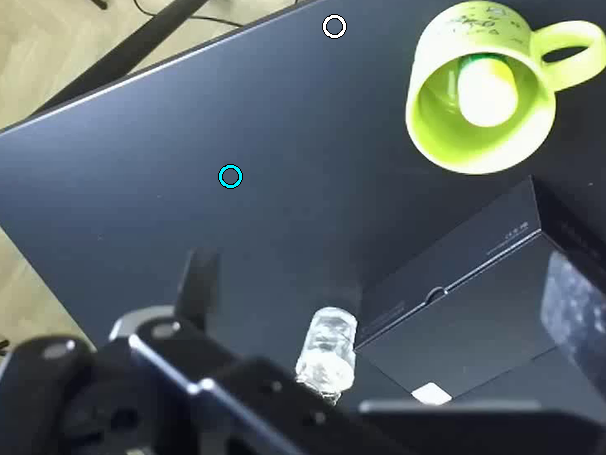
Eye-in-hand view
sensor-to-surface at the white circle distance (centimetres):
45.6
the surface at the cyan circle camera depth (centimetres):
55.8
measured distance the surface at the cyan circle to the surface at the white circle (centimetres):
17.2
